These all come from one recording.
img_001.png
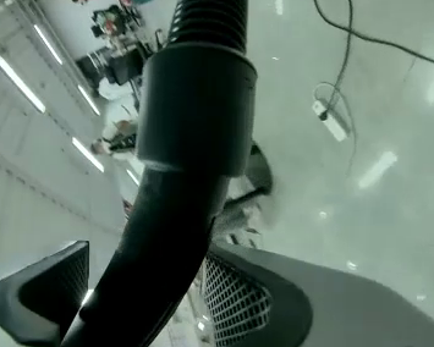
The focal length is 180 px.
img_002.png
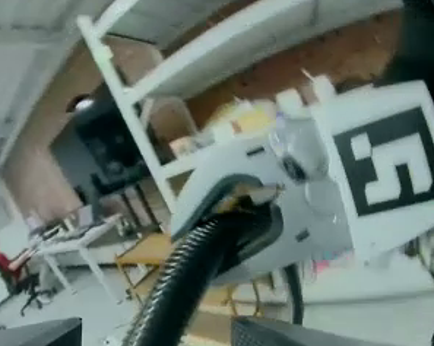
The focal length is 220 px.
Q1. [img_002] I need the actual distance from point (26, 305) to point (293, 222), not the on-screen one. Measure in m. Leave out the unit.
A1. 4.04

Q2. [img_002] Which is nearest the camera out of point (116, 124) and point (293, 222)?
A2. point (293, 222)

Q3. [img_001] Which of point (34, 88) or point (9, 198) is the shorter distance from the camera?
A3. point (9, 198)

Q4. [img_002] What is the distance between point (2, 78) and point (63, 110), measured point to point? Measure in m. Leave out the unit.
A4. 0.98

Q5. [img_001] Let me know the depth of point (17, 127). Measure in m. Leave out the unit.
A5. 1.86

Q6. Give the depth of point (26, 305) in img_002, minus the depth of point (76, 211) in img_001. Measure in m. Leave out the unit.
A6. -0.81

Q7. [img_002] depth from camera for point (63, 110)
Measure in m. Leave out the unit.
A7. 2.22

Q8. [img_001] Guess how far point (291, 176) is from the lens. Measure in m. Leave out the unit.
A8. 1.31

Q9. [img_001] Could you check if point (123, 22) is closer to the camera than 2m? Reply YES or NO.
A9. NO

